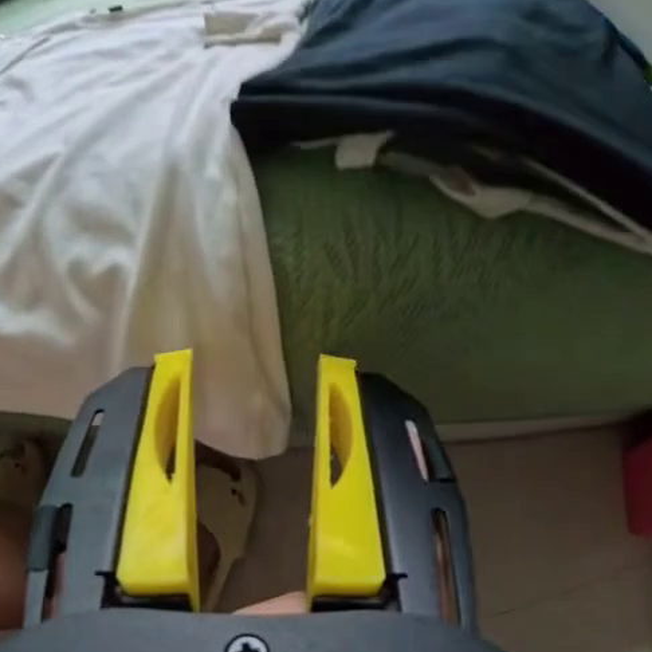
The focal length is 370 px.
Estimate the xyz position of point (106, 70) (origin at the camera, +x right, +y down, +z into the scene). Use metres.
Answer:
(-0.197, -0.255, 0.277)

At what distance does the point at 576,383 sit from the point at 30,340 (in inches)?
13.08

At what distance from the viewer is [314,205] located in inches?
7.43

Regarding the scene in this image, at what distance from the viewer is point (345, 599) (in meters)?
0.057

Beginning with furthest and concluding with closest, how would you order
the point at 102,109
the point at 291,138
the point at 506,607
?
the point at 506,607
the point at 102,109
the point at 291,138

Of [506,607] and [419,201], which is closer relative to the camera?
[419,201]

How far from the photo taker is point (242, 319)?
18.0 centimetres

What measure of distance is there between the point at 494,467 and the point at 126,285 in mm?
650

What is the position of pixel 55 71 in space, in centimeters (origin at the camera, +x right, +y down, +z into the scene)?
(-27.1, -28.6, 28.3)

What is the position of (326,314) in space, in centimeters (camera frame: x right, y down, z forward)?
(0.0, -0.6, 18.7)

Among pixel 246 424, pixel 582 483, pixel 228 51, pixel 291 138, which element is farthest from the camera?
pixel 582 483

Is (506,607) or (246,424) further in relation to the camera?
(506,607)

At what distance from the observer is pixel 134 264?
0.170 metres

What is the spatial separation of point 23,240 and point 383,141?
0.668 ft

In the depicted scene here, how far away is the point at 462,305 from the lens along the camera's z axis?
0.195m

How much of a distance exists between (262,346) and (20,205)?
0.585ft

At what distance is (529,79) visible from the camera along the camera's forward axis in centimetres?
16.2

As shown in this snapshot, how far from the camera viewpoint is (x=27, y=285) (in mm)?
165

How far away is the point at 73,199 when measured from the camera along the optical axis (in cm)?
18.1

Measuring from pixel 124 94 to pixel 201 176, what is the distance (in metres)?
0.150

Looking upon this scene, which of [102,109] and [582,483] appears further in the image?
[582,483]

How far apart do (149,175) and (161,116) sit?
0.224 feet

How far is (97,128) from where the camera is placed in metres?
0.216
